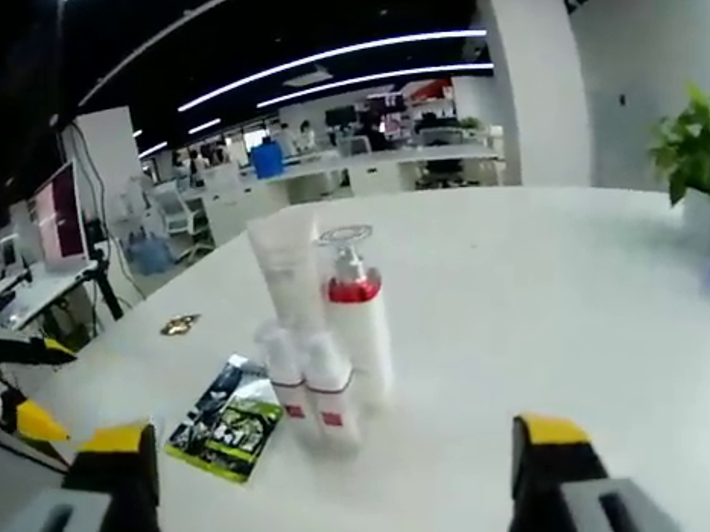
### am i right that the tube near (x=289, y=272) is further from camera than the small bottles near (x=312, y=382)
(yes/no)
yes

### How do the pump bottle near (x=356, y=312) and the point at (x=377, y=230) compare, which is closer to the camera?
The pump bottle near (x=356, y=312) is nearer.

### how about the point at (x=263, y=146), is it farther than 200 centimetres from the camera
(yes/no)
yes

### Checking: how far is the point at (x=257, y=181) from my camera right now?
Around 281 centimetres.

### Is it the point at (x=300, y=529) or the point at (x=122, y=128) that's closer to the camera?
The point at (x=300, y=529) is the nearer one.

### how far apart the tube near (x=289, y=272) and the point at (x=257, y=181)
Around 283 centimetres.

